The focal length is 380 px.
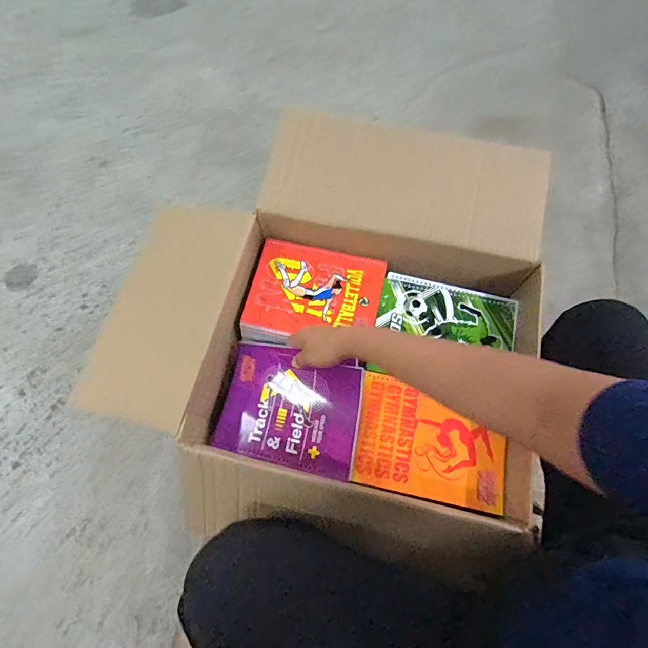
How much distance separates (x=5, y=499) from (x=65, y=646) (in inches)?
12.56

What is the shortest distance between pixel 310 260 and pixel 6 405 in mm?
826

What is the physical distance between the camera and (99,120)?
1.20 metres

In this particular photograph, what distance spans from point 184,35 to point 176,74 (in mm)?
186

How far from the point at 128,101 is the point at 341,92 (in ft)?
2.25

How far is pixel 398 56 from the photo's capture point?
130.0 cm

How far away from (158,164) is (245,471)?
3.278 ft

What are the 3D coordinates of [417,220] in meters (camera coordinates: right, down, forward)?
(0.138, -0.152, 0.560)

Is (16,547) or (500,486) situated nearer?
(500,486)

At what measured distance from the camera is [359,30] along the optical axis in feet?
4.64

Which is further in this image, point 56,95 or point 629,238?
point 56,95

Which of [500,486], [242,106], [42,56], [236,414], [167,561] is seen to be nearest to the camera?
[500,486]

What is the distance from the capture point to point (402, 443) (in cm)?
50.9

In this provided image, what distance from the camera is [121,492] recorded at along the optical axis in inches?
32.08

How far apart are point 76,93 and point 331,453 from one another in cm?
144.8

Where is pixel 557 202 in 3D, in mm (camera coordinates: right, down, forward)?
(654, -341, 1066)

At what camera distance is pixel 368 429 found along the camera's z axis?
20.34 inches

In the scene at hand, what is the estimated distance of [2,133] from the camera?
1169mm

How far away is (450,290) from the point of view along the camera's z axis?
0.58 m

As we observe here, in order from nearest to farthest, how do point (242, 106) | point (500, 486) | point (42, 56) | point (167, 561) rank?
1. point (500, 486)
2. point (167, 561)
3. point (242, 106)
4. point (42, 56)

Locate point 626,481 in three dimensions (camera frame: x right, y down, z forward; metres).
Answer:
(0.223, 0.116, 0.281)

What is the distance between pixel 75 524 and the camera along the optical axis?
0.80m

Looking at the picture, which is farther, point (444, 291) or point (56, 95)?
point (56, 95)
